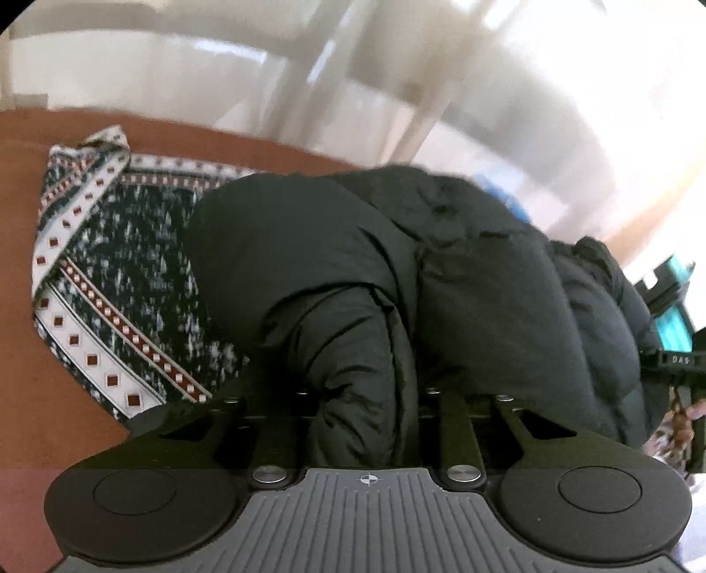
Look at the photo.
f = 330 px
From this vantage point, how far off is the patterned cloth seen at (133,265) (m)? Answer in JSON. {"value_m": 0.203}
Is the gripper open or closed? Partly open, with fabric between the fingers
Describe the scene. A puffy, quilted black item that looks like a jacket fills the middle of the view, in front of and between the gripper's fingers. Behind it, a dark cloth with white and red patterned bands lies on a brown surface, with pale sheer curtains beyond. At the right edge, part of a hand is visible beside another black device.
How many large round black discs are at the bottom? Two
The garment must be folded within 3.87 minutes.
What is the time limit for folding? The time limit is 3.87 minutes.
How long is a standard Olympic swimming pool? 50 metres
